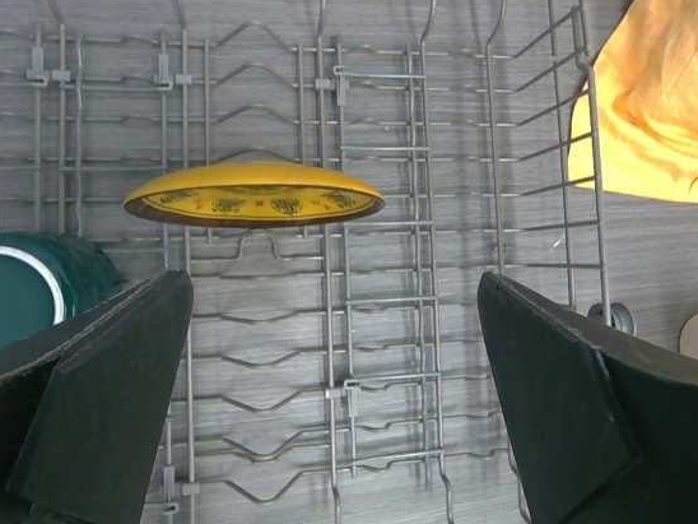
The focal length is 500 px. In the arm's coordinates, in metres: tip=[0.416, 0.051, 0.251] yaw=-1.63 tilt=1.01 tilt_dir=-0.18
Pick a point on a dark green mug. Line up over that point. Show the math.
Dark green mug: at (7, 282)
Where the gripper would land: (279, 280)
Error right in the picture ≈ -0.145 m
Error up in the picture ≈ -0.001 m
Picture right, in the arm's axes = (cos(yaw), sin(yaw)) = (cos(-1.63), sin(-1.63)) = (-0.059, -0.998)
Picture up, in the arm's axes = (-sin(yaw), cos(yaw)) = (0.998, -0.059)
Move = error right · picture right + error up · picture up = -0.145 · (-0.059, -0.998) + (-0.001) · (0.998, -0.059) = (0.008, 0.145) m
Target = tip + move = (0.416, 0.051) + (0.008, 0.145) = (0.424, 0.196) m
Distance to move = √(0.008² + 0.145²) = 0.145 m
Lined up before the move (within 0.02 m)? 0.145 ≥ 0.02, so no
